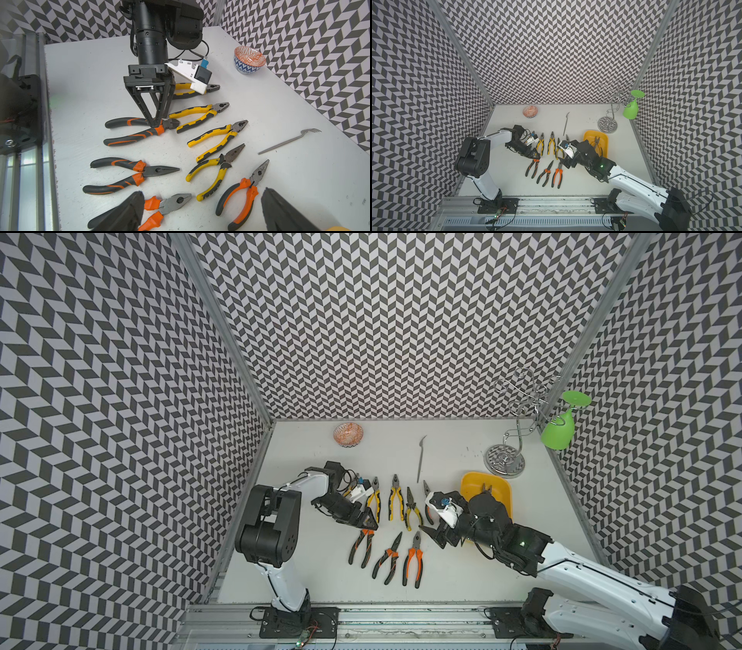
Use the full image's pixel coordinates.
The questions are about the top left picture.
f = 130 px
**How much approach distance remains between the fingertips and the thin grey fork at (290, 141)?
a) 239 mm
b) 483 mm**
a

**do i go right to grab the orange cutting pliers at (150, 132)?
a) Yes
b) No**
b

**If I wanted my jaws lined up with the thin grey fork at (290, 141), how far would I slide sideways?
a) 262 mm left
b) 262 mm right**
b

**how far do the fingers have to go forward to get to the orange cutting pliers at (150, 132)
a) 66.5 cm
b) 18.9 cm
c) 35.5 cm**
b

